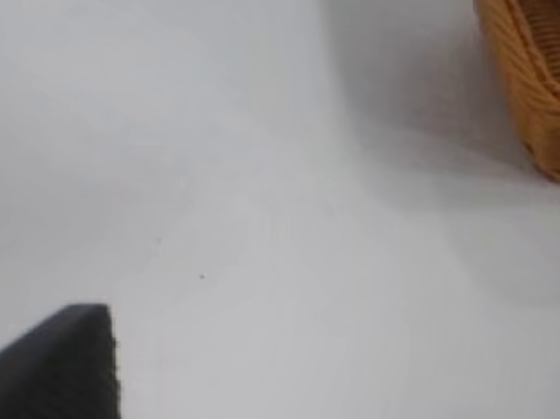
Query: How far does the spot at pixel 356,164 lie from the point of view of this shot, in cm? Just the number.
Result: 47
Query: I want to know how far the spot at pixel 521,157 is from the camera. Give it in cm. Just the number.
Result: 47
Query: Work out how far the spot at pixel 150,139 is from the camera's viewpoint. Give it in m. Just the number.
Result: 0.47
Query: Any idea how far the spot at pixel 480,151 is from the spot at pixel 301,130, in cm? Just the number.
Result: 9
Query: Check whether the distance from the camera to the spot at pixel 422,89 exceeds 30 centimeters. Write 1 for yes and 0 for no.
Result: 1
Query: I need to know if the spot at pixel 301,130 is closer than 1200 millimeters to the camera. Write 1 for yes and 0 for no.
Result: 1
